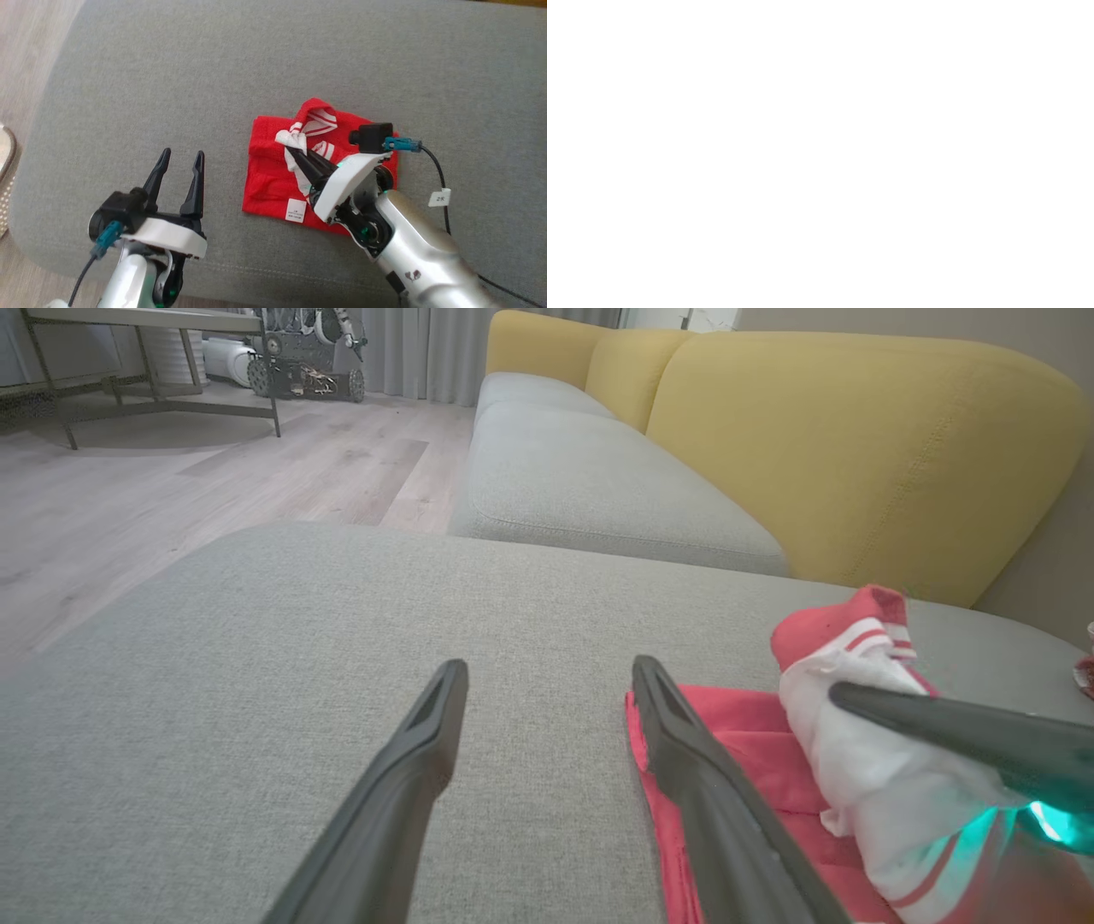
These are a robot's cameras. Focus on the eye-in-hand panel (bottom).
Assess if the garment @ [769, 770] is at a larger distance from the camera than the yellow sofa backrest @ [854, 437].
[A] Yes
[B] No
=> [B]
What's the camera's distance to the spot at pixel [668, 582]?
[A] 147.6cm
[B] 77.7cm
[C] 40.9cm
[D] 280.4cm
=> [C]
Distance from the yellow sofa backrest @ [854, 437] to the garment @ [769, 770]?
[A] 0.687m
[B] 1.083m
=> [A]
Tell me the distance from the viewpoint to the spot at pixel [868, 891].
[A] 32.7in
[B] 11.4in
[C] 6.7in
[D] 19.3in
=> [C]
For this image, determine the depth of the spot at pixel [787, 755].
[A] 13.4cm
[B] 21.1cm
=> [B]
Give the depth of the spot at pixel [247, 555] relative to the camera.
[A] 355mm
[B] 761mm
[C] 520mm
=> [A]
